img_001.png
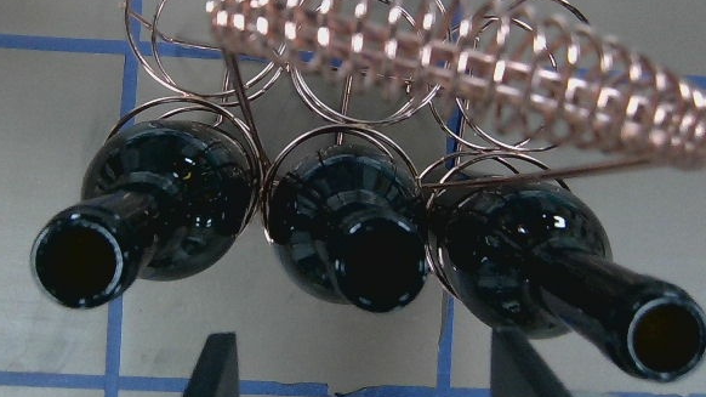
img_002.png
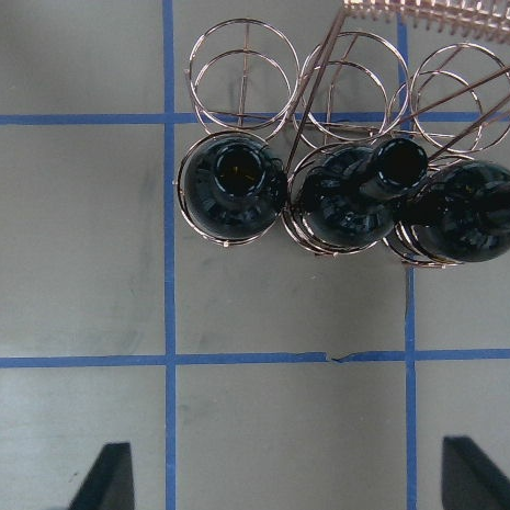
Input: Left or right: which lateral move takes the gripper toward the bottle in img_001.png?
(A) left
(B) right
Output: A
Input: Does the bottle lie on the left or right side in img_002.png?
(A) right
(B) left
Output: A
